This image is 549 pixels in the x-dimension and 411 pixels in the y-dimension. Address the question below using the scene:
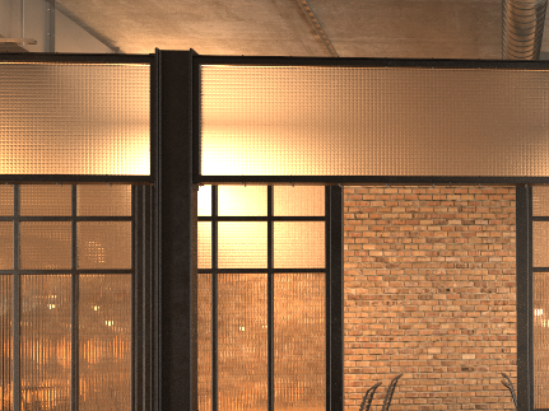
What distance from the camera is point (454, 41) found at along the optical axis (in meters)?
6.30

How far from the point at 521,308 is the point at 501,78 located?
1516 millimetres

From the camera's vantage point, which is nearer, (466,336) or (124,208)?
(124,208)

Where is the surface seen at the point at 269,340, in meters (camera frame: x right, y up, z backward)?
(-0.02, -0.77, -6.34)

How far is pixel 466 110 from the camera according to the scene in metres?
5.23

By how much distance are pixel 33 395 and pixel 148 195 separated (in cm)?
129

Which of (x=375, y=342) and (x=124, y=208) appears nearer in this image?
(x=124, y=208)

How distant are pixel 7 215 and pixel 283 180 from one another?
2.04 meters

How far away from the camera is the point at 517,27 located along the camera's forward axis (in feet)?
16.0

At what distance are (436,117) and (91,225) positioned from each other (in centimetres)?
230

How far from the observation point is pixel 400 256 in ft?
32.8

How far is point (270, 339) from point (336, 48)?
1.77 metres

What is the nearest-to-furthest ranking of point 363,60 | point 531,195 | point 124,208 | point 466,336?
point 363,60
point 531,195
point 124,208
point 466,336

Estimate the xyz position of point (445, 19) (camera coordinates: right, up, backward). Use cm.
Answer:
(91, 102, -589)

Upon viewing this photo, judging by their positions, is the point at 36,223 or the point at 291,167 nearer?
the point at 291,167

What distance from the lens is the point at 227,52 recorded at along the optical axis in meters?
6.90

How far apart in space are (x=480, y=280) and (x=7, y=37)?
5.43 metres

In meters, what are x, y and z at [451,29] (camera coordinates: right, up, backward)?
(0.98, 1.00, -6.08)

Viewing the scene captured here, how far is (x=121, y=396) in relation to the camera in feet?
21.3

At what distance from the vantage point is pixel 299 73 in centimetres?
542

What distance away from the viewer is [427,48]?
256 inches

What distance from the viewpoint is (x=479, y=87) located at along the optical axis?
5.24 meters

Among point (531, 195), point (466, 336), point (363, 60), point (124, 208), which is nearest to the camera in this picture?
point (363, 60)
